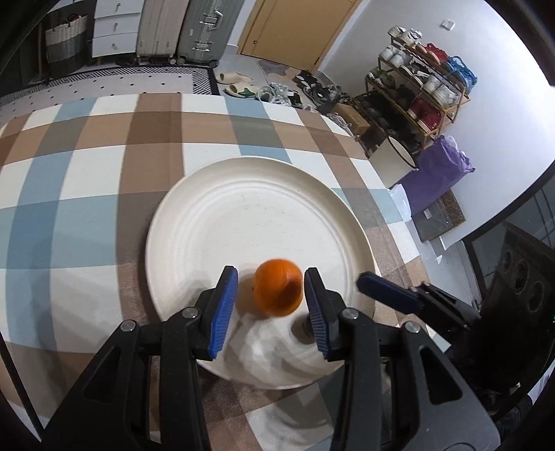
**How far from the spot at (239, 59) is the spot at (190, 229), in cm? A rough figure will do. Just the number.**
195

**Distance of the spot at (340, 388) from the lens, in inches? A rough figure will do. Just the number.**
5

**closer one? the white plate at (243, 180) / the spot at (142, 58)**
white plate at (243, 180)

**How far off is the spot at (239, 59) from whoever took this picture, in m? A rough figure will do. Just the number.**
1.50

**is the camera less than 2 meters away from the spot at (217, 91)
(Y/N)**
Y

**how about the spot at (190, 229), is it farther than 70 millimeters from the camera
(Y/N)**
Y

